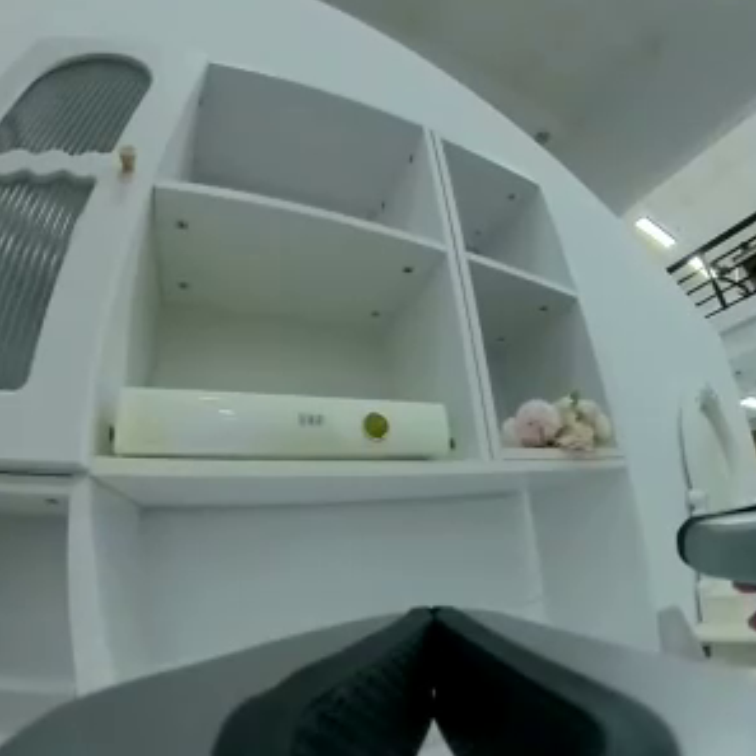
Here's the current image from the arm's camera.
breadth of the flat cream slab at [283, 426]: 58 millimeters.
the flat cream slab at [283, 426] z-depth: 334 millimeters.
